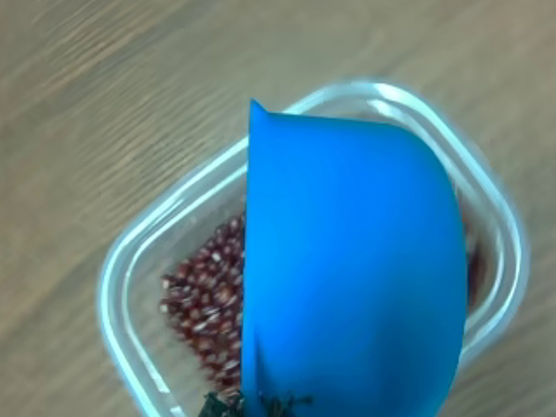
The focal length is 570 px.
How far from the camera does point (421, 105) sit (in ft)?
0.702

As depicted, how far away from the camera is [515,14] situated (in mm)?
285

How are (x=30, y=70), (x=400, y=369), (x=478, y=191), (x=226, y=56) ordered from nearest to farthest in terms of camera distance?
1. (x=400, y=369)
2. (x=478, y=191)
3. (x=226, y=56)
4. (x=30, y=70)

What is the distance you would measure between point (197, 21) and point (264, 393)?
0.860 ft

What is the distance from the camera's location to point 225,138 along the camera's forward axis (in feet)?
0.993

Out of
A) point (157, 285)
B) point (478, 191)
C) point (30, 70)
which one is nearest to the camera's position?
point (478, 191)

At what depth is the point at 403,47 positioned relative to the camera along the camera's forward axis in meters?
0.293

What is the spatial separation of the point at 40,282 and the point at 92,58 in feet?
0.431

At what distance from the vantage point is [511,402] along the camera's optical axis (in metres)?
0.260

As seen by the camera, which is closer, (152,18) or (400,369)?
(400,369)

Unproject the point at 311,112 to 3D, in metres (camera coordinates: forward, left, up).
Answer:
(0.225, -0.013, 0.038)

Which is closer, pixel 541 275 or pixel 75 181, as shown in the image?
pixel 541 275

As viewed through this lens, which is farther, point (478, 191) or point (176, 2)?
point (176, 2)

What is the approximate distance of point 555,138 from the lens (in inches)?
10.77

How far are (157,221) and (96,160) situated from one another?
0.355 ft

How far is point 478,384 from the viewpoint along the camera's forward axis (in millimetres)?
263

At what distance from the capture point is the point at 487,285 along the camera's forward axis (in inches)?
8.50

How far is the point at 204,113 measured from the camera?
0.307 meters

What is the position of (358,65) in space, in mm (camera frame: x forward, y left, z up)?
(296, -42, 74)

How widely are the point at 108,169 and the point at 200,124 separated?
58mm

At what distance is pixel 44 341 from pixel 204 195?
147 mm

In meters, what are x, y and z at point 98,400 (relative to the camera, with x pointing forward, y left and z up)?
(0.295, 0.096, -0.103)

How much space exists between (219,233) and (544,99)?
0.169m
